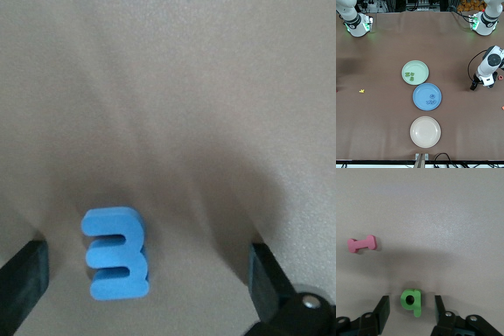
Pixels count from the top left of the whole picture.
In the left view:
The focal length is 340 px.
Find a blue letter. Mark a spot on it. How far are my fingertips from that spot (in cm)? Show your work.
Where the fingertips would meet: pixel (149, 258), depth ≈ 16.4 cm
Blue letter: pixel (116, 254), depth ≈ 13.4 cm
Forward = object depth − fingertip depth = 13.4 − 16.4 = -3.0 cm
Right of the fingertips ≈ -1.1 cm
Down from the fingertips ≈ -1.3 cm
Total distance = √(forward² + right² + down²) = √((-3.0)² + (-1.1)² + (-1.3)²) = 3.4 cm
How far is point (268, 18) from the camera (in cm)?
12.8
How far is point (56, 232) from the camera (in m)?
0.14
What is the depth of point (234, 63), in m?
0.13
